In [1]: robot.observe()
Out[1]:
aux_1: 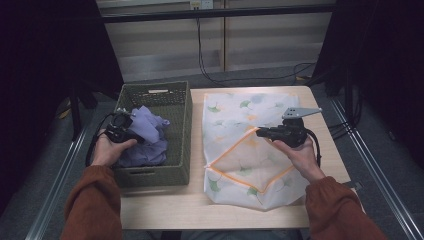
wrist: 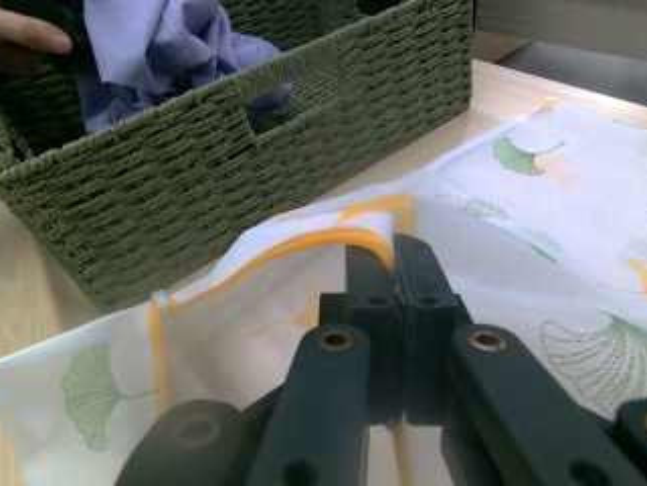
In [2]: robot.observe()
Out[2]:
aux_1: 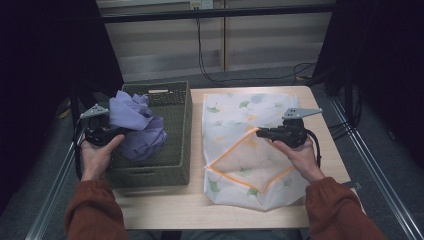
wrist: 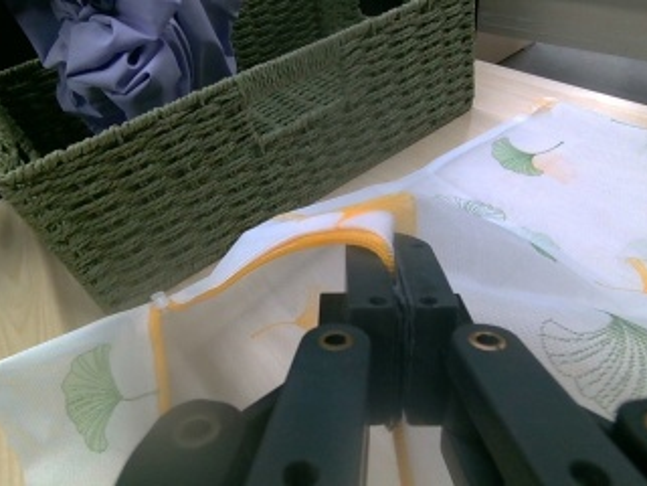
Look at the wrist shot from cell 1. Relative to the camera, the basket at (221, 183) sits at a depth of 0.317 meters.
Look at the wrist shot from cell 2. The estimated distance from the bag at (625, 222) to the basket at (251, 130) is 0.262 meters.
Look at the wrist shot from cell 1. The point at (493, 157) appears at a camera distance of 0.363 meters.
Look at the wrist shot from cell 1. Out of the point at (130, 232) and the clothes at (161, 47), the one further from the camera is the clothes at (161, 47).
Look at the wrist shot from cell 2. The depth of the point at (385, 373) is 0.081 meters.
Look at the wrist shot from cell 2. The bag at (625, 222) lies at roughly 0.283 meters from the camera.
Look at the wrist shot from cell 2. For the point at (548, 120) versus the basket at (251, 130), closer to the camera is the basket at (251, 130).
